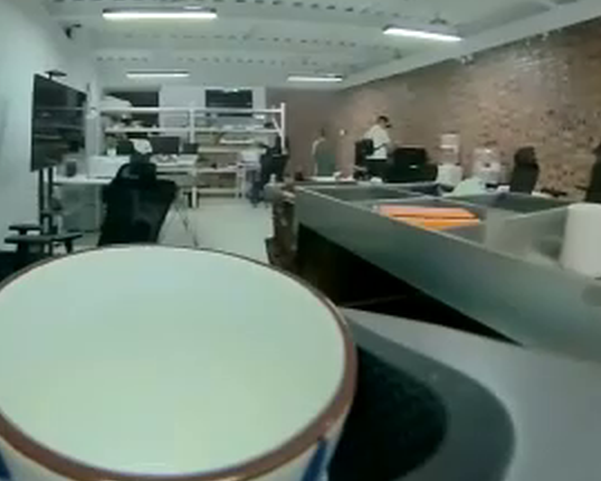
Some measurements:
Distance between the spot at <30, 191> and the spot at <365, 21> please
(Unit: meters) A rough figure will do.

4.6 meters.

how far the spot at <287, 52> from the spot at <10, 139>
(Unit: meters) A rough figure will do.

4.0 meters.

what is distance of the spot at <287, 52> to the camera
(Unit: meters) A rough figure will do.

4.5 meters.

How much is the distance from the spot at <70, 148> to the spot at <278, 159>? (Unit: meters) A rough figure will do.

3.4 meters.

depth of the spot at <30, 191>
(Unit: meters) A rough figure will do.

2.6 meters.

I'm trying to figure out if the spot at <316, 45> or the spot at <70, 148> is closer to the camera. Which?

The spot at <70, 148>.

